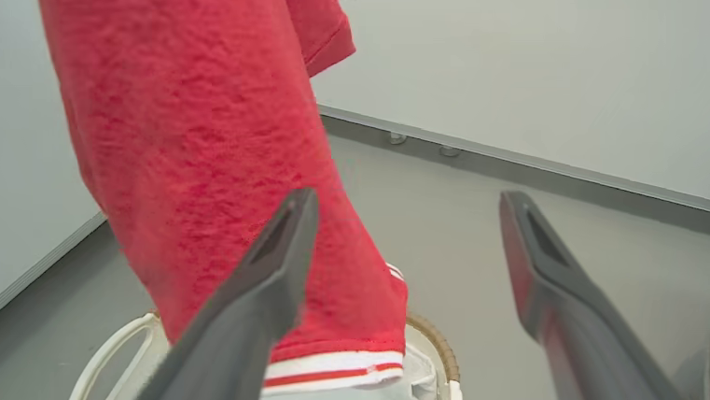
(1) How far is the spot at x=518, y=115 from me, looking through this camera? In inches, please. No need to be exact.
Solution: 25
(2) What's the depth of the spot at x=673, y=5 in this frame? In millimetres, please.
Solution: 460
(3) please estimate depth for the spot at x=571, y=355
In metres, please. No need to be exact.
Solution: 0.07
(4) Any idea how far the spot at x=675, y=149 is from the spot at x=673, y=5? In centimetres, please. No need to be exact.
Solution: 20
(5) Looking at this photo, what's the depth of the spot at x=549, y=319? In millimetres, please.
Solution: 76
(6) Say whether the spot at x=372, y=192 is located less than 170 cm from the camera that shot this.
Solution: Yes.
